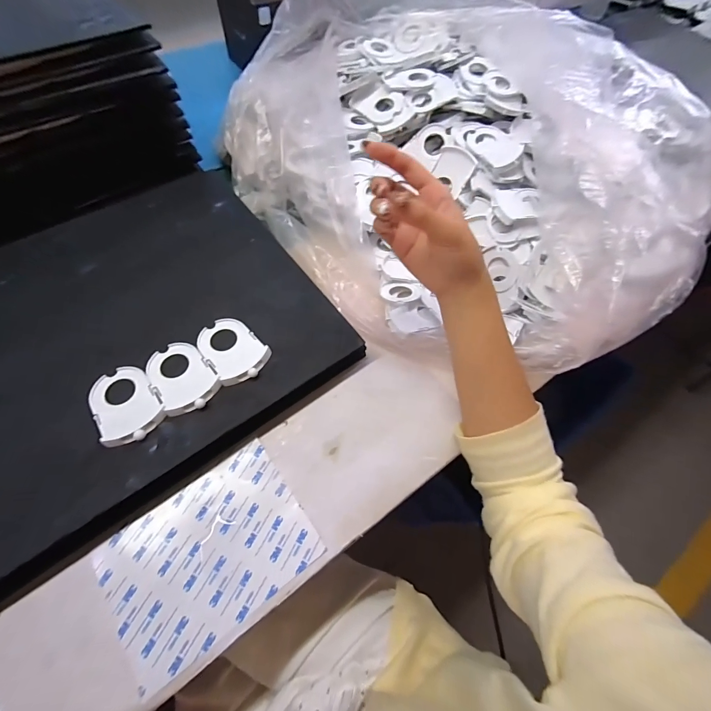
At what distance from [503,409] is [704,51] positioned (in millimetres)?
914

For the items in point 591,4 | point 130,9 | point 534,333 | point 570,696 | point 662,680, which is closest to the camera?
point 662,680

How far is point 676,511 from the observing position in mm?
1145

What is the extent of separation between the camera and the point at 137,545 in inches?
12.96

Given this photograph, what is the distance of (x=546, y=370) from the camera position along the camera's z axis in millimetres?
397

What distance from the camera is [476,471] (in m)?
0.378

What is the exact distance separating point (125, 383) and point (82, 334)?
0.331 feet

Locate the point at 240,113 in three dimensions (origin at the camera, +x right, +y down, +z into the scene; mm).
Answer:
(-167, -350, 511)

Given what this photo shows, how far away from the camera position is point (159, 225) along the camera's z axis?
453mm

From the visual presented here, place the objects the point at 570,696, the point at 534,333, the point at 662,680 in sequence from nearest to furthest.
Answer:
1. the point at 662,680
2. the point at 570,696
3. the point at 534,333

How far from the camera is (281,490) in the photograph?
358mm

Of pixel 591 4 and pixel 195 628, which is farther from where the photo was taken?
pixel 591 4

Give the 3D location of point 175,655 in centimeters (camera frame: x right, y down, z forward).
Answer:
(-15.0, 25.0, 29.4)

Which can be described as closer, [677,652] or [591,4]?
[677,652]

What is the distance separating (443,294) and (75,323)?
1.338 feet

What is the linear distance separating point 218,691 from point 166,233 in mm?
561

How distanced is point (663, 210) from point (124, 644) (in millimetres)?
645

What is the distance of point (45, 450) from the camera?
1.114 ft

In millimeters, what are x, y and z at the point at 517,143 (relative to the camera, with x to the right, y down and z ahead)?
(225, -295, 490)

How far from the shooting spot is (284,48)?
0.544 metres

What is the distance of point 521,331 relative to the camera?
0.403 meters

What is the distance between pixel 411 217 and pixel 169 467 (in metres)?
0.308

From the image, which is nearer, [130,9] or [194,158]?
[194,158]
